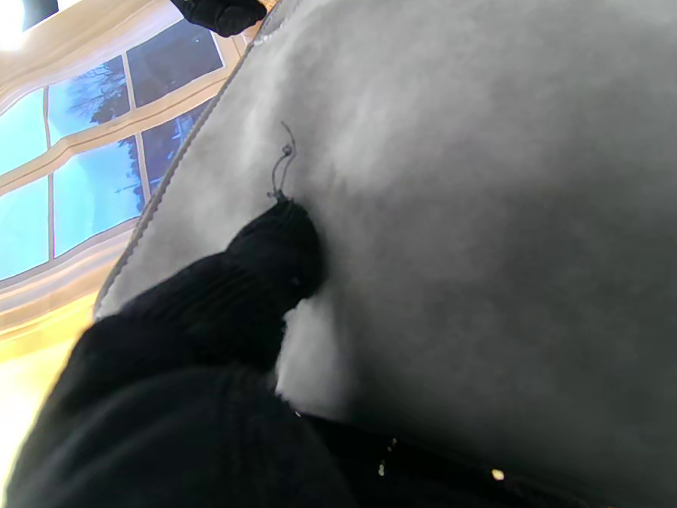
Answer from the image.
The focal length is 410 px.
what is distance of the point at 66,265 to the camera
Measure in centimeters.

68.0 cm

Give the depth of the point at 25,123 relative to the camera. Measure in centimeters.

90.4 cm

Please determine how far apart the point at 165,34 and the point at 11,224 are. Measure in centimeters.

55.8 cm

